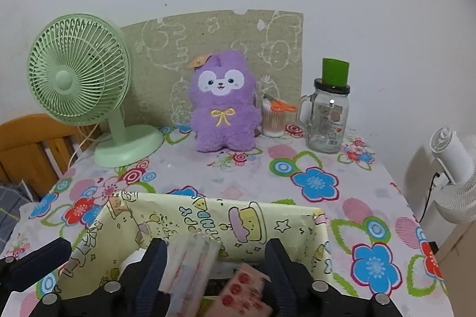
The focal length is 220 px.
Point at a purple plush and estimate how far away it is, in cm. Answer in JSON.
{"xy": [222, 103], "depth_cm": 38.9}
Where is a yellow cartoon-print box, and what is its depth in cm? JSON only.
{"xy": [210, 209], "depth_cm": 18.7}
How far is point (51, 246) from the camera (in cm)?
11.0
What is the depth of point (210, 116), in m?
0.398
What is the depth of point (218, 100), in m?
0.390
